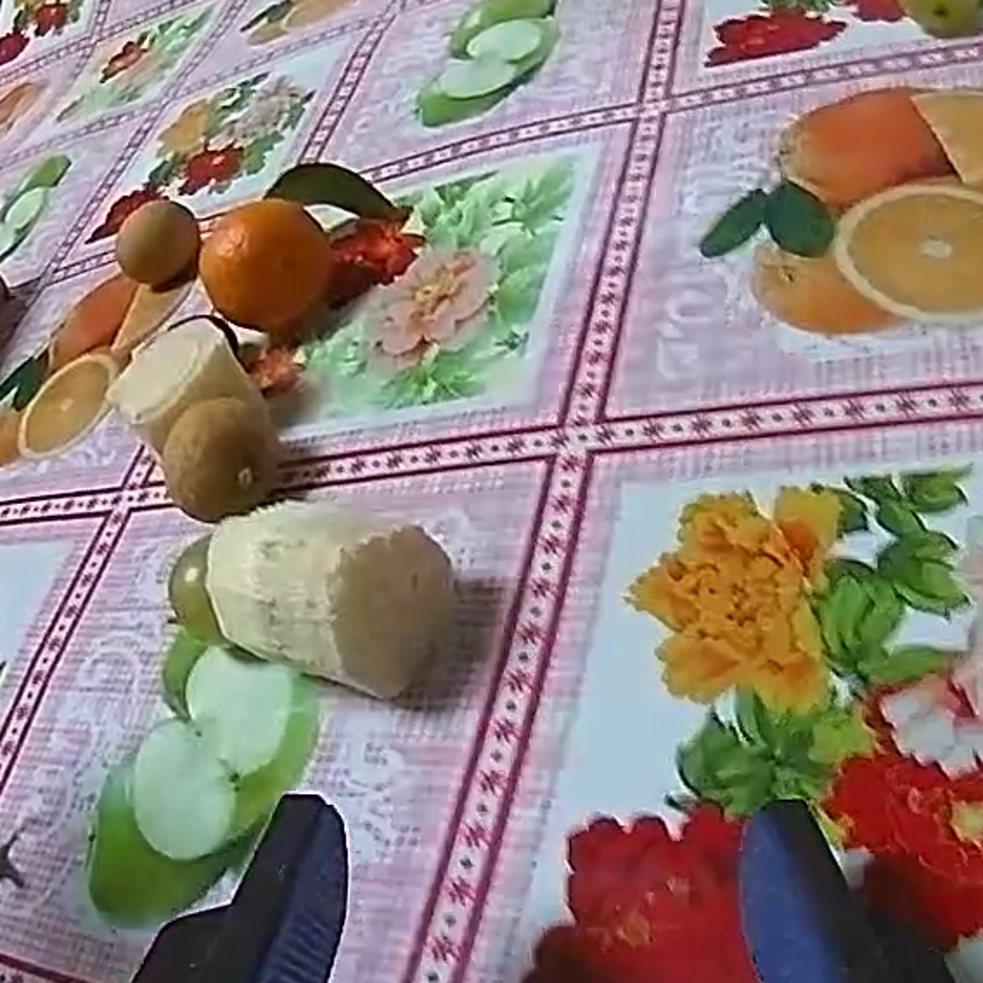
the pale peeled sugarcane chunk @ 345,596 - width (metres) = 0.03
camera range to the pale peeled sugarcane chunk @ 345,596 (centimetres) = 17
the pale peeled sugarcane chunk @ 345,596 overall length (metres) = 0.04
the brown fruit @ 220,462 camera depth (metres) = 0.22
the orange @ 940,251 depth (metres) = 0.20
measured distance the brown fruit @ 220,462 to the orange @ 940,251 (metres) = 0.15
